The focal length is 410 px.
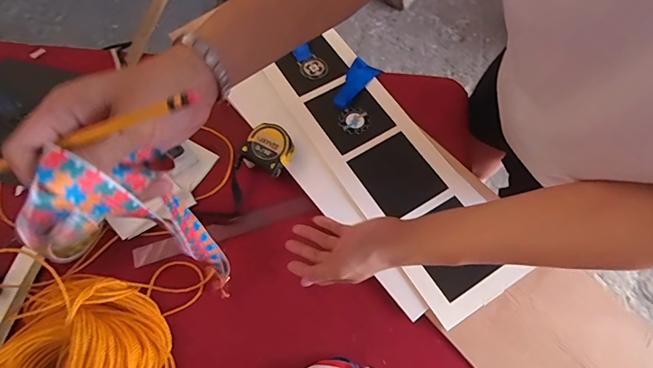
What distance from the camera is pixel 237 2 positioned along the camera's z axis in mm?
319

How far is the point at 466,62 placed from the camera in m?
1.62

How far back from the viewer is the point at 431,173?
1.995 feet

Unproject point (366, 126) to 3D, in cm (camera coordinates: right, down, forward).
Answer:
(6.3, -9.0, 63.7)

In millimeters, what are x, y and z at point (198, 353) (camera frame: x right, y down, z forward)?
(-158, 210, 510)

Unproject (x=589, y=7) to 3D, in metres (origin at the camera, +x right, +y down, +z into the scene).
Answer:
(0.170, -0.114, 0.258)

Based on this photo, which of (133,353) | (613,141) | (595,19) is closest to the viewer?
(595,19)

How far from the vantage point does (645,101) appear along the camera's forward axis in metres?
0.25

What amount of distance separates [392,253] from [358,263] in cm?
3.9

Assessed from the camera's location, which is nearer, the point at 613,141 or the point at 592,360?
the point at 613,141

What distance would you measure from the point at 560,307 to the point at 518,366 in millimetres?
96

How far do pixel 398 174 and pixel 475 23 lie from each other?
4.455 ft

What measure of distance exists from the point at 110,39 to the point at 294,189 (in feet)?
5.16

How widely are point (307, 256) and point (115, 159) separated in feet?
0.99

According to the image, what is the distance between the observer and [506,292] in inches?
20.36

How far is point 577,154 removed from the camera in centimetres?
33.7

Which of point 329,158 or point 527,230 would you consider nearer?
point 527,230

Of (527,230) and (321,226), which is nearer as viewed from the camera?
(527,230)

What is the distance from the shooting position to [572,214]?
32.9 cm

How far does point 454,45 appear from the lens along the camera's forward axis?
5.485ft

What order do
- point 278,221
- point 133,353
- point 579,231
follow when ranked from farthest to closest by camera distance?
1. point 278,221
2. point 133,353
3. point 579,231

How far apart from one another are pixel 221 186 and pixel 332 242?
0.20 m

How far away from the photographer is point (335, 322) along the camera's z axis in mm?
523
